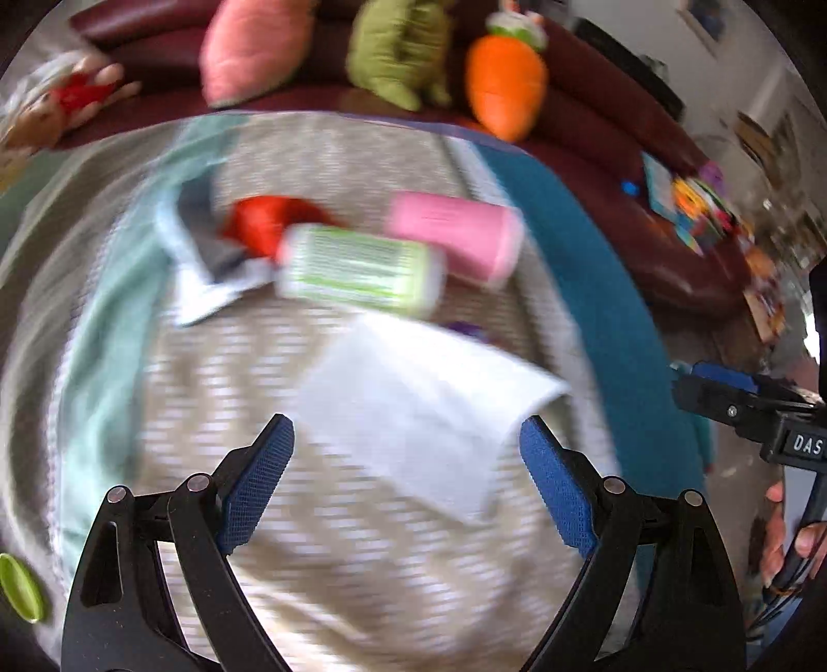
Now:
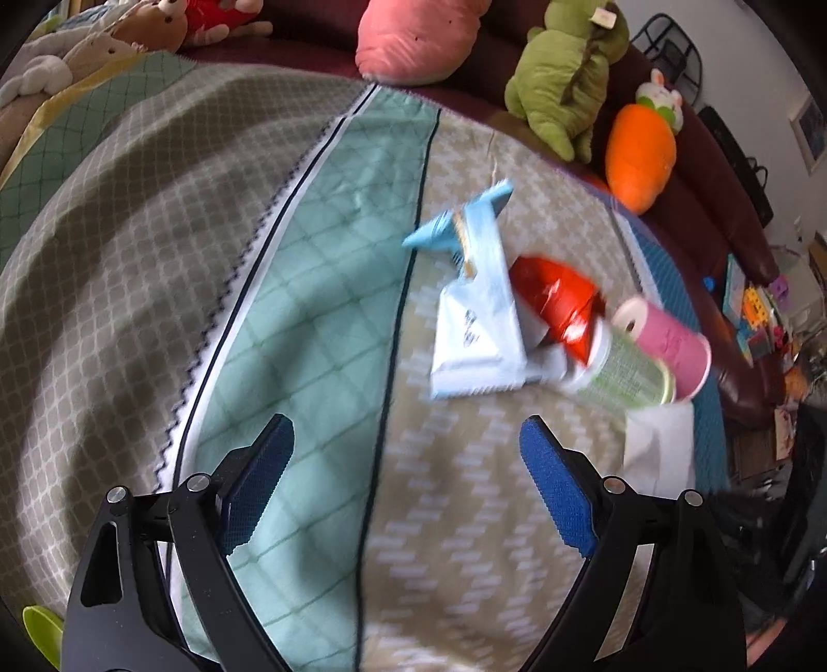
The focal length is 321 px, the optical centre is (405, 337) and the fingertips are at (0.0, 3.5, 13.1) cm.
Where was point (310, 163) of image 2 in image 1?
[128, 205]
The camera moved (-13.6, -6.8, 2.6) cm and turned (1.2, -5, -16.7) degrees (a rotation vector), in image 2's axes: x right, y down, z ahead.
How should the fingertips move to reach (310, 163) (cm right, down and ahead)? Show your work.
Same point in image 1: (128, 205)
Lens distortion: too large to triangulate
Depth ≈ 20.4 cm
Right of the camera ≈ -7.0 cm
Down from the camera ≈ -12.9 cm
Offset = (right, down, depth) - fingertips = (-7.0, -12.9, 20.4) - (0.0, 3.5, 13.1) = (-7.0, -16.4, 7.3) cm
Between the fingers? no
